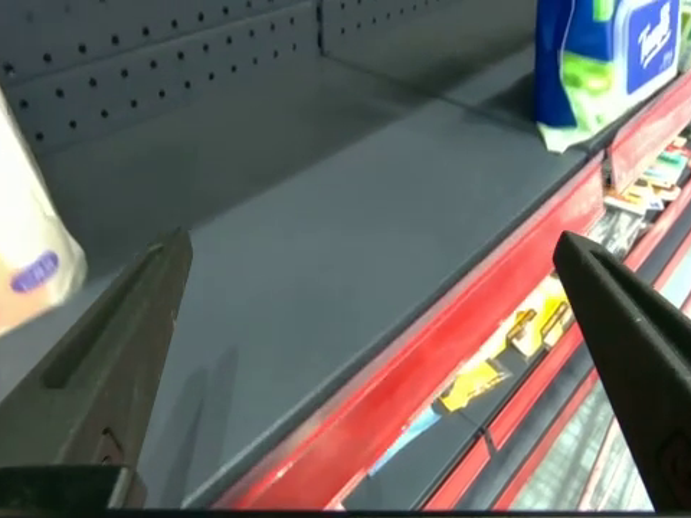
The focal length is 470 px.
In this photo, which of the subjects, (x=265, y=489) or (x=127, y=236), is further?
(x=127, y=236)

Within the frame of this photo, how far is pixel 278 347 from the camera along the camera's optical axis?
244 mm

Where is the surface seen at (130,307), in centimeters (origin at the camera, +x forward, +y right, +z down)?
(9.4, -4.4, 1.0)

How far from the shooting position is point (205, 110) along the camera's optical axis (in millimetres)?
416

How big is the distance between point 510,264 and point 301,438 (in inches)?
6.58

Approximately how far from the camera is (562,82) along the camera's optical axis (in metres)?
0.347

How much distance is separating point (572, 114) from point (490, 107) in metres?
0.079

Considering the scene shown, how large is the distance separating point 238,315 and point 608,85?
0.305 metres

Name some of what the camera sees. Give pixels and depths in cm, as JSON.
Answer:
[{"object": "bare grey shelf board", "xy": [356, 246], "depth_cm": 29.3}]

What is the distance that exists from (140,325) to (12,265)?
171mm

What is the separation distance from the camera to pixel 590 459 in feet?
3.506

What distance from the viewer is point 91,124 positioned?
0.376 m

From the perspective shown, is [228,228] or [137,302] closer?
[137,302]

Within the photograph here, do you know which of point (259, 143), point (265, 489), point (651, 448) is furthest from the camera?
point (259, 143)

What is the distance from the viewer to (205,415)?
8.62 inches

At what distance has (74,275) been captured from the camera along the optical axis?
0.247 metres

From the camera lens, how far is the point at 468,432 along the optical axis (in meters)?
0.668

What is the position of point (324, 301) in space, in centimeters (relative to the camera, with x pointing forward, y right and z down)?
(26.3, -1.2, 2.4)
